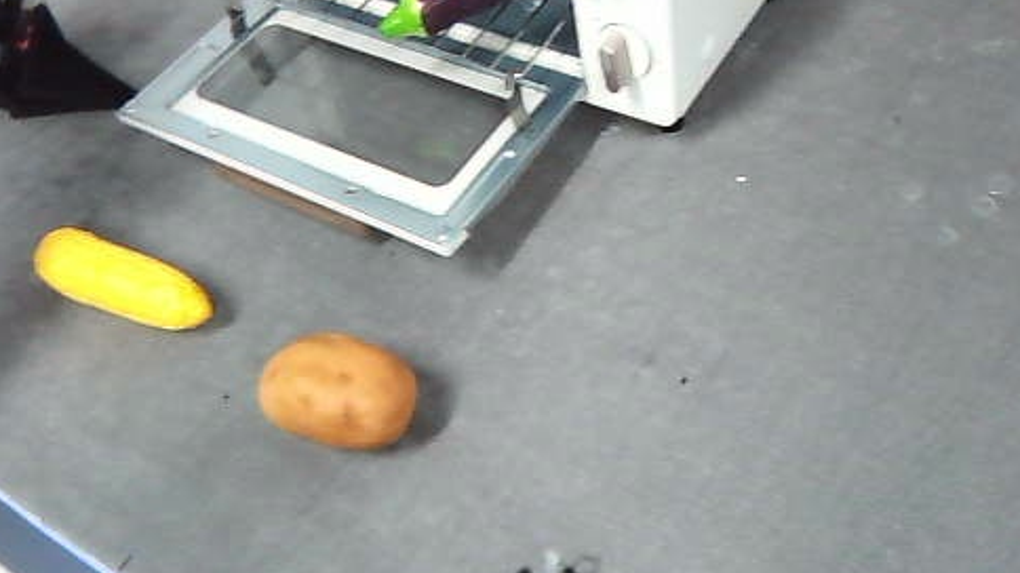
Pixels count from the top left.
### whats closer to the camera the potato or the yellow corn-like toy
The potato.

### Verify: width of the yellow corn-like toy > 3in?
No.

